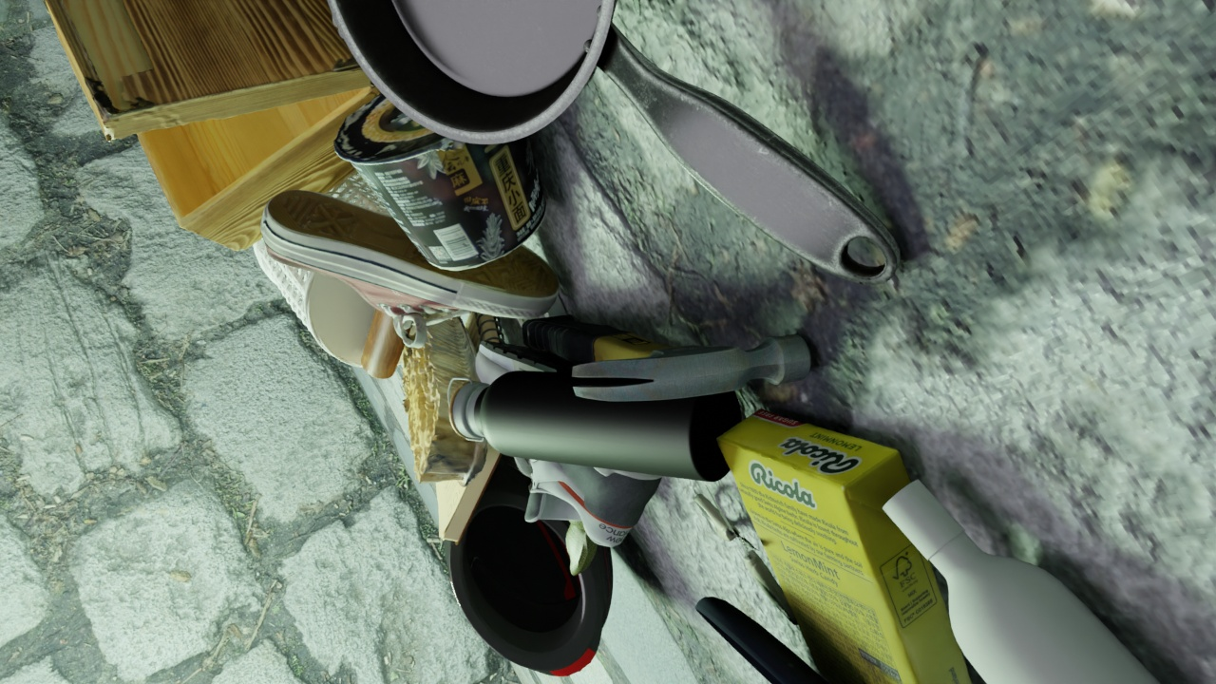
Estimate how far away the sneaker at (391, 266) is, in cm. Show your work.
Opposite edges: (259, 228), (553, 305)
True span across the view ≈ 24.9 cm
Apparent span = √((553 - 259)² + (305 - 228)²) = 304 px
Focal length ≈ 870 px
Depth = focal length · true span / apparent span = 870 · 24.9 / 304 = 71.3 cm
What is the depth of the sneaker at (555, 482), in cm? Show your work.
Opposite edges: (476, 356), (638, 522)
True span across the view ≈ 18.4 cm
Apparent span = √((638 - 476)² + (522 - 356)²) = 232 px
Depth = focal length · true span / apparent span = 870 · 18.4 / 232 = 69.0 cm
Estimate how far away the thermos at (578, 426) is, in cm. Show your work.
Opposite edges: (456, 392), (736, 424)
True span across the view ≈ 19.0 cm
Apparent span = √((736 - 456)² + (424 - 392)²) = 282 px
Depth = focal length · true span / apparent span = 870 · 19.0 / 282 = 58.6 cm
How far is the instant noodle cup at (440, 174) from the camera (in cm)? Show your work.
Opposite edges: (377, 95), (511, 252)
True span across the view ≈ 15.1 cm
Apparent span = √((511 - 377)² + (252 - 95)²) = 206 px
Depth = focal length · true span / apparent span = 870 · 15.1 / 206 = 63.8 cm
